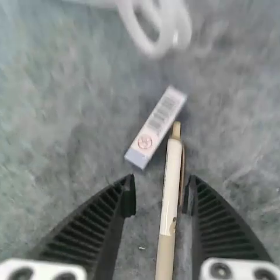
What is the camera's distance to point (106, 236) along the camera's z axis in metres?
0.095

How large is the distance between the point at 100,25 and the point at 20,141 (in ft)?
0.369

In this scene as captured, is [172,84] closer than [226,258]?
No

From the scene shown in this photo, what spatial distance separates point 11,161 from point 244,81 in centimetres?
18.5

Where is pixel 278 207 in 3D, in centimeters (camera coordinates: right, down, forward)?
(9.5, 4.7, 17.6)

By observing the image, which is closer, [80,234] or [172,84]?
[80,234]

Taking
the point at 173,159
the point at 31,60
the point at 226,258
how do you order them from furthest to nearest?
the point at 31,60 > the point at 173,159 > the point at 226,258

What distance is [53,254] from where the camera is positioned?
0.272 feet

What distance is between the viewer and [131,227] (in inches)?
7.18

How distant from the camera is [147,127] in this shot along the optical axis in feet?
0.591

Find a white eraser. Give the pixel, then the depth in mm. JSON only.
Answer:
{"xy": [155, 128], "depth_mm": 179}

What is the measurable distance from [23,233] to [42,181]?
3.7cm

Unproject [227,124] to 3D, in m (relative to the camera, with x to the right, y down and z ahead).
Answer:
(0.065, -0.012, 0.192)

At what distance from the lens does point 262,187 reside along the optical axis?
0.180 m

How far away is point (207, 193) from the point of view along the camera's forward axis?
0.389ft

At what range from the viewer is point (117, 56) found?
212mm

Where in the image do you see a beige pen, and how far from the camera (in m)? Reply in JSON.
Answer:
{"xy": [169, 186], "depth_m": 0.171}

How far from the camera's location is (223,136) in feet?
0.623

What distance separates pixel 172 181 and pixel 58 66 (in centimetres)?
12.9
